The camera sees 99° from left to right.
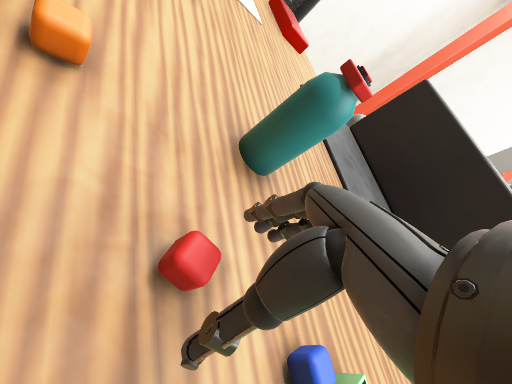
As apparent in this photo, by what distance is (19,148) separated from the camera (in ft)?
0.450

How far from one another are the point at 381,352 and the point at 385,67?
6.077 m

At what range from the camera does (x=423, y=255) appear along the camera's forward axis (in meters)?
0.058

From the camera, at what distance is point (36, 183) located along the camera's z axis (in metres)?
0.136

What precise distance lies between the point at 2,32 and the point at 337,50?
16.794ft

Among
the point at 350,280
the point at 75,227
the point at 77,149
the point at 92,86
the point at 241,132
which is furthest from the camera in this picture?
the point at 241,132

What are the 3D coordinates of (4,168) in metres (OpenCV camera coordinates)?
(-0.147, -0.014, 0.128)

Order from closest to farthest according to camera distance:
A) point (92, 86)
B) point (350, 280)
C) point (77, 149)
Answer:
point (350, 280)
point (77, 149)
point (92, 86)

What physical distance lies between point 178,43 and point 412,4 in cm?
532.2

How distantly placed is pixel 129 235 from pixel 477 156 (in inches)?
38.22

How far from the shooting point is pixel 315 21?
3622 mm

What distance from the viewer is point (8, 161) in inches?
5.15

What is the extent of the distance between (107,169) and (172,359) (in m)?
0.144

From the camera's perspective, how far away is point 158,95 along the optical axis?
0.801 feet

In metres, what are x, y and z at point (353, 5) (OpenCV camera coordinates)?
(1.565, -2.993, 3.535)

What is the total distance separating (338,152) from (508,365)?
0.682m

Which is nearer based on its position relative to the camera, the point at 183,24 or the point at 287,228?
the point at 287,228

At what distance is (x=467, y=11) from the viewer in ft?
13.505

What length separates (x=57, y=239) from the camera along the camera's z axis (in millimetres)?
132

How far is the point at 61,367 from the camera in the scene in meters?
0.111

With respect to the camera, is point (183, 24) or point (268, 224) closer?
point (268, 224)

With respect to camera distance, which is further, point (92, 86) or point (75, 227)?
point (92, 86)

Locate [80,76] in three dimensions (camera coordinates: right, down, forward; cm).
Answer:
(-14.9, -9.8, 18.7)
